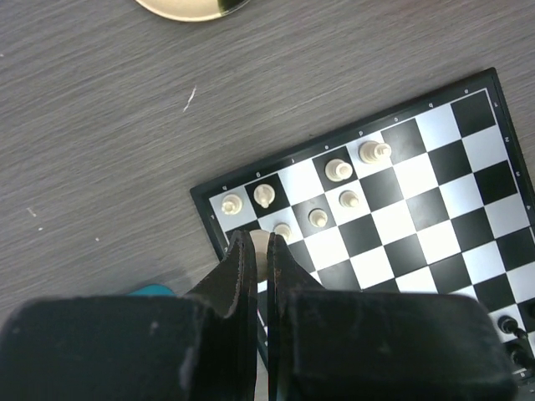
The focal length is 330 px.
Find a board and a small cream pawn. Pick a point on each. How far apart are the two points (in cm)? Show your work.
Board: pixel (440, 221), depth ≈ 28.7 cm
Small cream pawn: pixel (338, 170), depth ≈ 27.1 cm
Offset across the image ≈ 10.3 cm
Depth offset = 28.7 - 27.1 = 1.6 cm
Straight-line distance = sqrt(offset across the image^2 + depth offset^2) = sqrt(10.3^2 + 1.6^2) = 10.4 cm
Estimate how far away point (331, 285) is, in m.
0.295
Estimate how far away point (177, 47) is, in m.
0.290
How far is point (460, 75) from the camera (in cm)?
28.9
